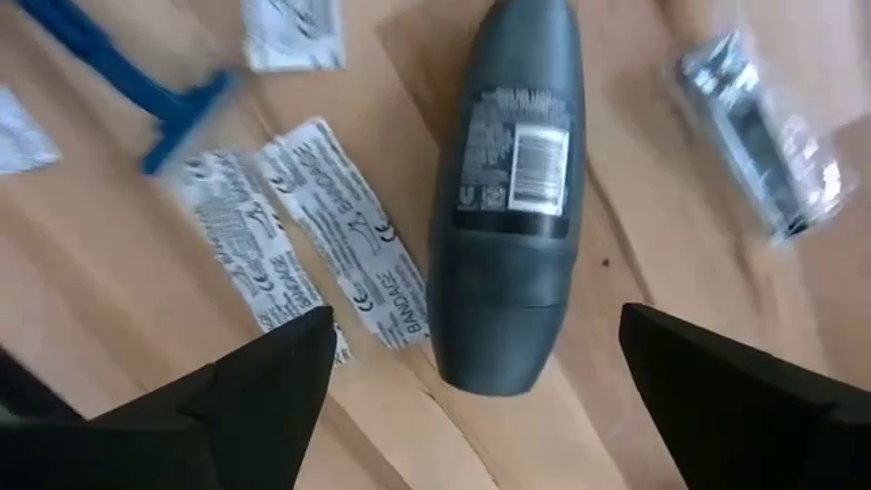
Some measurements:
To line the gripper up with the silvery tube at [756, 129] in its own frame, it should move 9.1 cm to the right and 4.1 cm up.
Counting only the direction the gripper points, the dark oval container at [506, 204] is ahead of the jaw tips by 2.5 cm.
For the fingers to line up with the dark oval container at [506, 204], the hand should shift 0.7 cm to the right.
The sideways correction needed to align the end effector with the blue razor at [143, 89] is 9.5 cm to the left.
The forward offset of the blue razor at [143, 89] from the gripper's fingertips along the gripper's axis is 3.3 cm.
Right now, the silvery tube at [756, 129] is 11.2 cm from the gripper tips.
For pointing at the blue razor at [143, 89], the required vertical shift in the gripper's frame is up.
